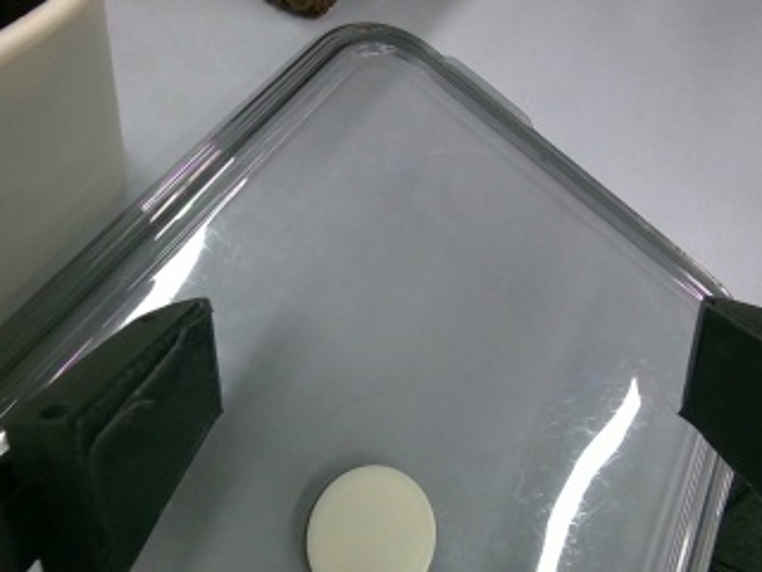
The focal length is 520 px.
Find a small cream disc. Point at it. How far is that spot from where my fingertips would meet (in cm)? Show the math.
Where the fingertips would meet: pixel (444, 320), depth ≈ 11.4 cm
Small cream disc: pixel (370, 535), depth ≈ 13.4 cm
Forward = object depth - fingertip depth = 13.4 - 11.4 = 2.0 cm
Right of the fingertips ≈ -1.8 cm
Down from the fingertips ≈ 5.7 cm
Straight-line distance = √(forward² + right² + down²) = √(2.0² + (-1.8)² + 5.7²) = 6.3 cm
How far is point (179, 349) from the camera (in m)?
0.078
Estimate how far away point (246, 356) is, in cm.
14.2
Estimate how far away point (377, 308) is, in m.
0.159
